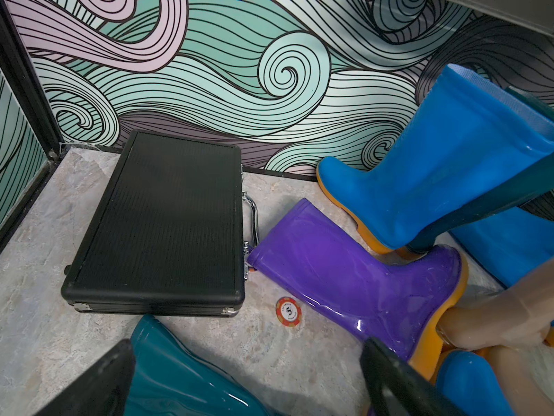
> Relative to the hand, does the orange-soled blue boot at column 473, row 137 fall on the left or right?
right
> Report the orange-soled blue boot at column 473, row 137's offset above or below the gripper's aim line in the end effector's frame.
up 3.5 cm
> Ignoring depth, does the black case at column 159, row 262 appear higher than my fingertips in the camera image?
yes
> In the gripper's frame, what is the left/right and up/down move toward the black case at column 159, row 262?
left 11.0 cm, then down 9.4 cm
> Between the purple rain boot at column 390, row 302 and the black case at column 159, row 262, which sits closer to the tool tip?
the black case
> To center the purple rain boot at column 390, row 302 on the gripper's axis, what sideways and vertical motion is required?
right 20.9 cm, then down 17.8 cm
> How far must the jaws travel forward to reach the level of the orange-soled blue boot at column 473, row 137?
23.7 cm
